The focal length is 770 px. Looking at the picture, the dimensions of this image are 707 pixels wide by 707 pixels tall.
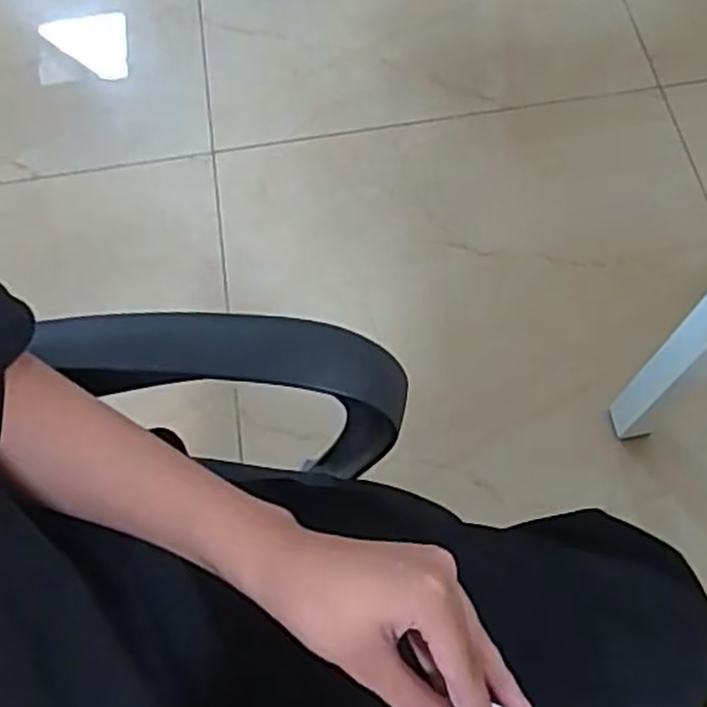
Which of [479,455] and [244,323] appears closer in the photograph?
[244,323]

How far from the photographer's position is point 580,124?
4.211ft

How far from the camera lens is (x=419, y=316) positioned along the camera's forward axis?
118.3cm

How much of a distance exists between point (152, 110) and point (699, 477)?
1.06m

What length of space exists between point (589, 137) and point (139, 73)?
2.608 ft

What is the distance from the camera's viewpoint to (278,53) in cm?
142.2

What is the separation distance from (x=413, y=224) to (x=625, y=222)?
33.9 centimetres

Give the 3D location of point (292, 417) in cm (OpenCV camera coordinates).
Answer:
(-7.7, 8.7, 110.1)

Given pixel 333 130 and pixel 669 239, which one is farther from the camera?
pixel 333 130

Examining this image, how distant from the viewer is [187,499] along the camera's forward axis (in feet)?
1.36

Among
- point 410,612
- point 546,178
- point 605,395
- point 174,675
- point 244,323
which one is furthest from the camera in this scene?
point 546,178

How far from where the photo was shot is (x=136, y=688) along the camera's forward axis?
0.41 metres

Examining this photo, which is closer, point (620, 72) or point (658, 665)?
point (658, 665)

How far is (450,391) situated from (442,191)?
0.35 metres

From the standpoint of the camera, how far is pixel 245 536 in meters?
0.41

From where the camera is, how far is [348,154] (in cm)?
131.2

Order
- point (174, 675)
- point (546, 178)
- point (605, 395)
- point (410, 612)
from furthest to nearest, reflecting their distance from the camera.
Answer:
point (546, 178) → point (605, 395) → point (174, 675) → point (410, 612)

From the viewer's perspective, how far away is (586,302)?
1125mm

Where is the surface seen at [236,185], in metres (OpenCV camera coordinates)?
(-0.183, -0.277, 1.299)

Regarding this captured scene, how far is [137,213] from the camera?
4.256 ft

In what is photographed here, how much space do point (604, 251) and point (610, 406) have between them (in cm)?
26.3

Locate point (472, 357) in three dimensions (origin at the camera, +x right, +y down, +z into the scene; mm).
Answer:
(183, 5, 1139)

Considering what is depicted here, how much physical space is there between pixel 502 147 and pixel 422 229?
212 millimetres
